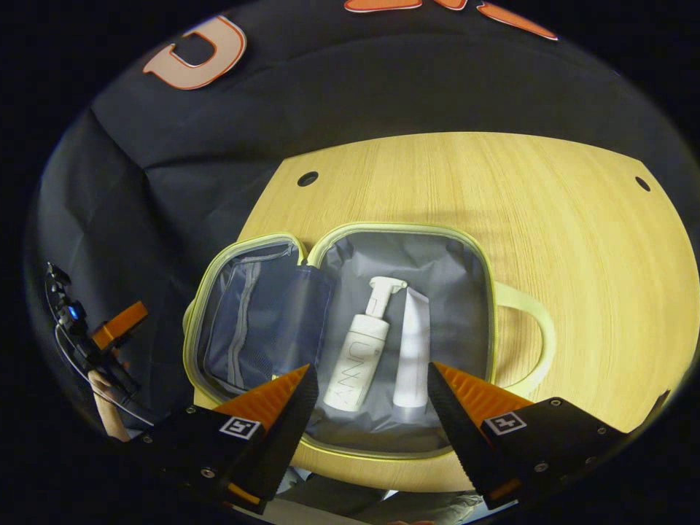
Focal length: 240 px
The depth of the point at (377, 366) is 241mm.
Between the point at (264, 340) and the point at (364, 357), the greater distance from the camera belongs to the point at (264, 340).
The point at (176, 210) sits 556mm from the camera.
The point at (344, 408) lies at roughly 209mm from the camera.
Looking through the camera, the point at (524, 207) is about 299mm away.
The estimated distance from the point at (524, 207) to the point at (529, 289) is 162mm.
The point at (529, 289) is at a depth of 244mm.
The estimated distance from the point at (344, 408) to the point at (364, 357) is 71mm.
